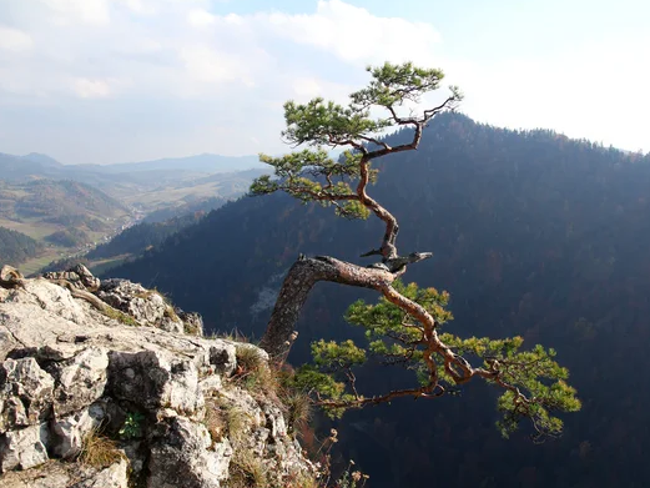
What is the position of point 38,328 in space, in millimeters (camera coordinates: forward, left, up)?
(4586, 3069, -905)

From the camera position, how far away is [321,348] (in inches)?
380

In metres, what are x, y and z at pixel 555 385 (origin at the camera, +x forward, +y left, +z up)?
(7.95, -4.21, -2.57)

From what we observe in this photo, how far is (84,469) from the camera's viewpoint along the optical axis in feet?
11.2

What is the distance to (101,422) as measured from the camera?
3752mm

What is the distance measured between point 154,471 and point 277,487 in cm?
134

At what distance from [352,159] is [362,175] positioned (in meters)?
0.51

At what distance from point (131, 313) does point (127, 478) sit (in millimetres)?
4771

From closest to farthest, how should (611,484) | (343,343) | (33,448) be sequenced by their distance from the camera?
1. (33,448)
2. (343,343)
3. (611,484)

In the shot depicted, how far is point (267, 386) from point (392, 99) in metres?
5.81

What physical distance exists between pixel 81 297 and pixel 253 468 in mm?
4406

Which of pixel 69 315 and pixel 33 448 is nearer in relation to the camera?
pixel 33 448

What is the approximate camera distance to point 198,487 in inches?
151

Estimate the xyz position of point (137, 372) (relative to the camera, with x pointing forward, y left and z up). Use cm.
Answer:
(406, 177, -121)

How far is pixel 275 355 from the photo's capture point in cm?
726

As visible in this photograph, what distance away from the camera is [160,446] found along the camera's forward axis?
3861 millimetres

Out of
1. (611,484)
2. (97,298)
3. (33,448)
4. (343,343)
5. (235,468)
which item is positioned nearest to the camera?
(33,448)

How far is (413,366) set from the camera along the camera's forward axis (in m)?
9.42

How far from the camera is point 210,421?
178 inches

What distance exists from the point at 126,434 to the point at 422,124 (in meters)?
7.64

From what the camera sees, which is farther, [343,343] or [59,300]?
[343,343]

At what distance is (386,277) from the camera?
7987 mm

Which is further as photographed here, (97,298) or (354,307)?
(354,307)
